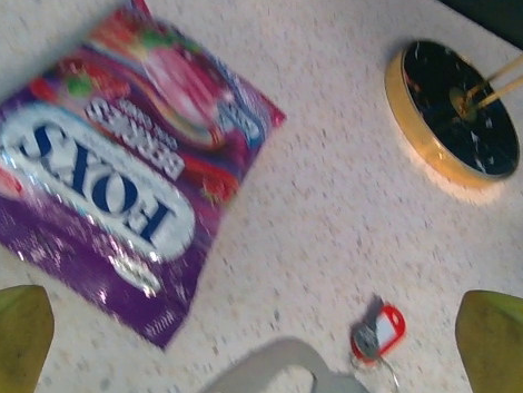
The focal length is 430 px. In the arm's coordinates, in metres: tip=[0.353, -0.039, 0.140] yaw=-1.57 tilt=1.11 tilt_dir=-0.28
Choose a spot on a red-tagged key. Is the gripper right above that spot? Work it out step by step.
Red-tagged key: pixel (381, 331)
Spot straight below the gripper: (109, 368)
Error right in the image: about 0.162 m
Error up in the image: about 0.031 m
Image right, in the arm's axes = (cos(yaw), sin(yaw)) = (cos(-1.57), sin(-1.57)) = (0.001, -1.000)
Image up, in the arm's axes = (-sin(yaw), cos(yaw)) = (1.000, 0.001)
Move = error right * image right + error up * image up = 0.162 * (0.001, -1.000) + 0.031 * (1.000, 0.001) = (0.031, -0.162) m
Goal = tip + move = (0.353, -0.039) + (0.031, -0.162) = (0.384, -0.201) m
Length of the move = sqrt(0.031^2 + (-0.162)^2) = 0.165 m
Lined up (within 0.02 m)? 0.165 >= 0.02, so no
